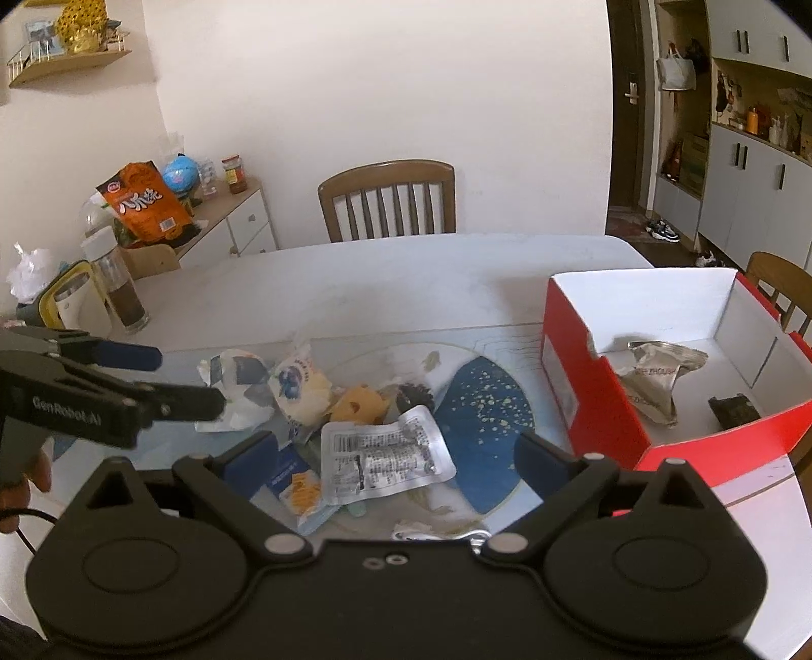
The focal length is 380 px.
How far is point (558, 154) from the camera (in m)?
1.12
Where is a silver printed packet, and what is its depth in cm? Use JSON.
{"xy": [386, 452], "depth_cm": 30.1}
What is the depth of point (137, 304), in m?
0.58
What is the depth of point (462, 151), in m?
1.15
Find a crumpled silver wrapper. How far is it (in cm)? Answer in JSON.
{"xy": [660, 373], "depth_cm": 30.5}
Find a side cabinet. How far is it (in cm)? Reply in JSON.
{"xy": [224, 224], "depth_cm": 99.7}
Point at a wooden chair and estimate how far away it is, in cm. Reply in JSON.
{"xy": [389, 174], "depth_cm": 115.7}
